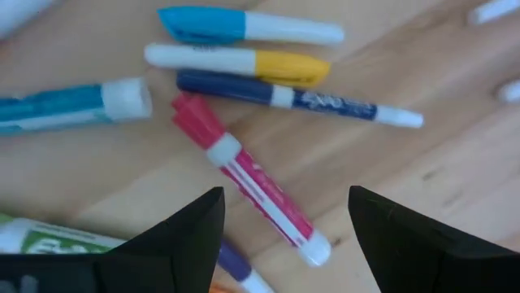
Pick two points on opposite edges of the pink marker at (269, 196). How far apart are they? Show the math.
Physical size: about 12.0 cm
Endpoints: (177, 98), (327, 259)
Size in pixels = sqrt((327 - 177)^2 + (259 - 98)^2) = 220 px
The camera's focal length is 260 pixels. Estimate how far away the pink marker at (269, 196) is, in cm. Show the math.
Distance = focal length * physical size / size in pixels = 260 * 12.0 / 220 = 14.2 cm
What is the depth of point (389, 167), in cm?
16.3
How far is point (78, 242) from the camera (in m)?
0.130
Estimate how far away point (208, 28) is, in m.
0.119
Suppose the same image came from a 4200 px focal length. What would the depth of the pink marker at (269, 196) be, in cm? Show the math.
Distance = focal length * physical size / size in pixels = 4200 * 12.0 / 220 = 229.1 cm
